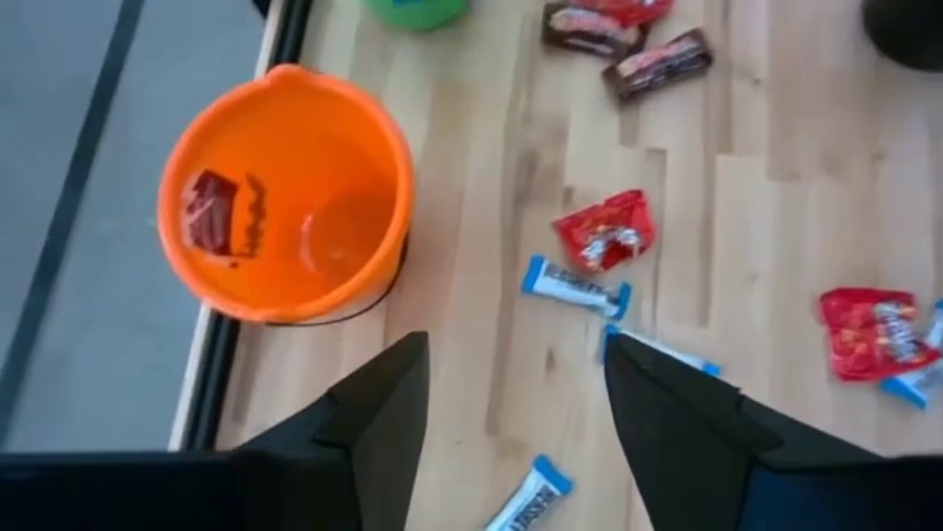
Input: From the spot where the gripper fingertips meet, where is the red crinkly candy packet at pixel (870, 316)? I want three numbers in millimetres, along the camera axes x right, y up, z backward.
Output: (294, -17, -255)
